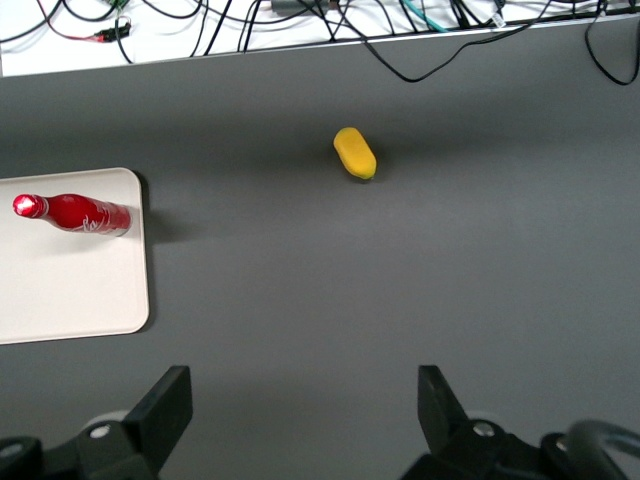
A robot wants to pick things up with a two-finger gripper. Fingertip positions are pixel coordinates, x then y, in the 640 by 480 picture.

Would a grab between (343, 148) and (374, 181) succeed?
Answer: No

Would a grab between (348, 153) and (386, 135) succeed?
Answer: No

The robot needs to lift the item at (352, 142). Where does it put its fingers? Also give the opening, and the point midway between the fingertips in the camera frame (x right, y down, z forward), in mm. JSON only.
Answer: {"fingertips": [[332, 172], [375, 141]], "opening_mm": 84, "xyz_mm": [46, -131, 605]}

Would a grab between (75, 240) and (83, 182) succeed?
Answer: No

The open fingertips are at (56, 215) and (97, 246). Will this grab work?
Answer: No

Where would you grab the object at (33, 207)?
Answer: [[48, 229], [57, 191]]

